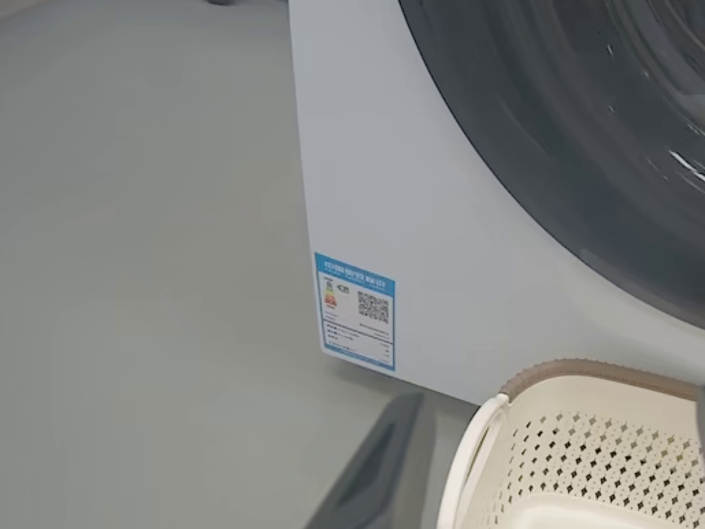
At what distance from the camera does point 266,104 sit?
75.2 centimetres

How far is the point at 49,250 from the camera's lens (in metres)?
0.614

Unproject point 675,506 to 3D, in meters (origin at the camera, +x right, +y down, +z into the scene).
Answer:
(0.215, 0.167, 0.415)

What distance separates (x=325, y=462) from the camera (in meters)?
0.482

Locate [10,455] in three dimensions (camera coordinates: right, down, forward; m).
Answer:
(-0.210, 0.122, 0.491)

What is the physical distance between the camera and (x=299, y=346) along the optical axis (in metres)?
0.537

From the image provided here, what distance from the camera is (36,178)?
675 mm

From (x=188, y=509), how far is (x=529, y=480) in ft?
0.703

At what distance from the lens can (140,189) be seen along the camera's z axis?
0.664m

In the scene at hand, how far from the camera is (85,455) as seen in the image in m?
0.486

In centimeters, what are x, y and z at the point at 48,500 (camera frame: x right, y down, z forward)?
(-18.0, 14.5, 46.8)

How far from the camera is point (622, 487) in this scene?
425mm

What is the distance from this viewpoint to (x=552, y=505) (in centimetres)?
44.2

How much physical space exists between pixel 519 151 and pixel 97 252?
40.5cm
